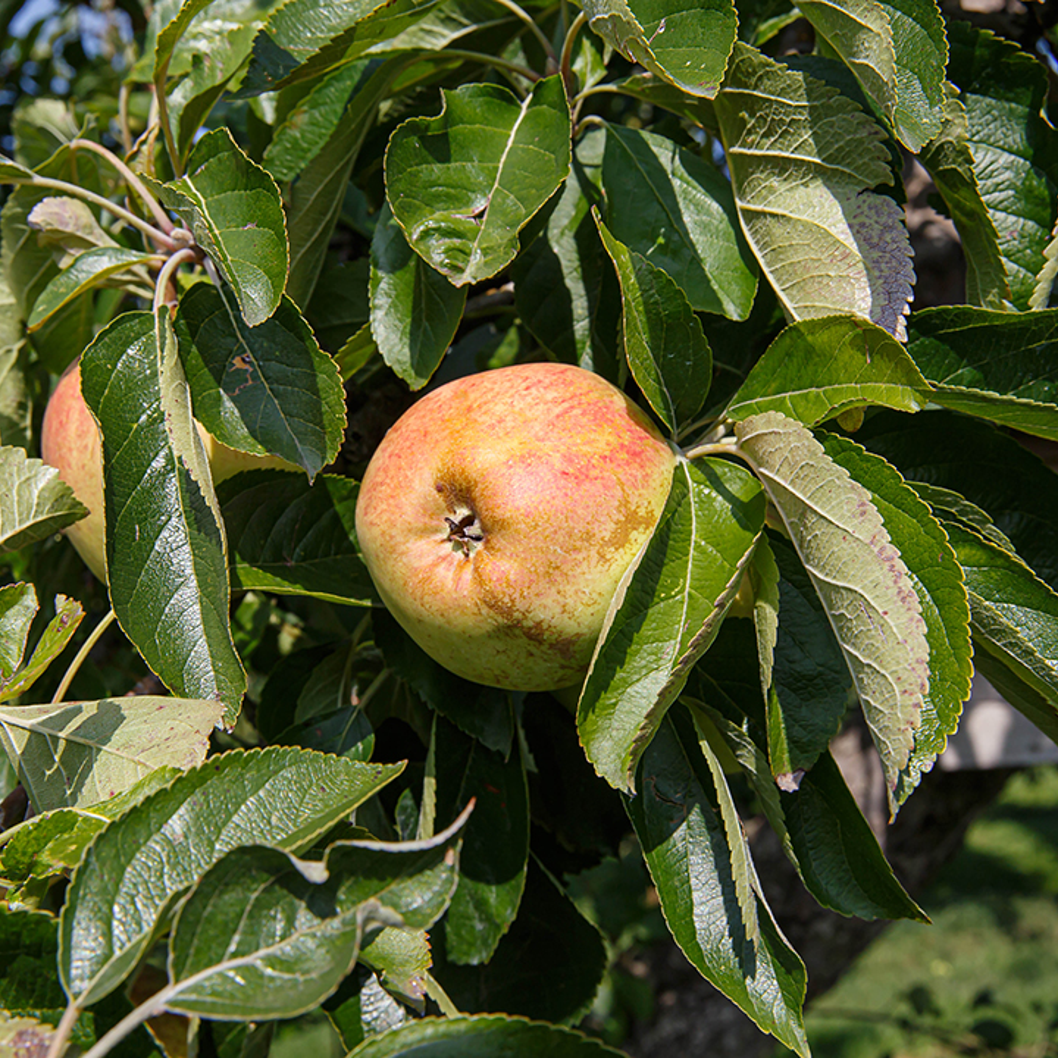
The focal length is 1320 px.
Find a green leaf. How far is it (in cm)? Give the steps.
Location: (162, 513)
Opposite edges: (121, 316), (228, 716)
Apparent span = √((228 - 121)² + (716 - 316)²) = 414 px
True span ≈ 10.0 cm
Depth = focal length × true span / apparent span = 1320 × 10.0 / 414 = 31.9 cm
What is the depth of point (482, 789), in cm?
35.4
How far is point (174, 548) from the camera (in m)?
0.319
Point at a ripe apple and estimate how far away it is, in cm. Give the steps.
Location: (513, 519)
Opposite edges: (440, 661), (585, 373)
Apparent span = √((585 - 440)² + (661 - 373)²) = 322 px
True span ≈ 7.7 cm
Depth = focal length × true span / apparent span = 1320 × 7.7 / 322 = 31.6 cm
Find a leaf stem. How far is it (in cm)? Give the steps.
Location: (106, 206)
Opposite edges: (31, 177), (175, 241)
Apparent span = √((175 - 31)² + (241 - 177)²) = 158 px
True span ≈ 4.4 cm
Depth = focal length × true span / apparent span = 1320 × 4.4 / 158 = 36.8 cm
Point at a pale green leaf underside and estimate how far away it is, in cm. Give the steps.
Location: (850, 576)
Opposite edges: (773, 412), (913, 751)
Apparent span = √((913 - 773)² + (751 - 412)²) = 367 px
True span ≈ 7.8 cm
Depth = focal length × true span / apparent span = 1320 × 7.8 / 367 = 28.1 cm
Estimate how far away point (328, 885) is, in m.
0.263
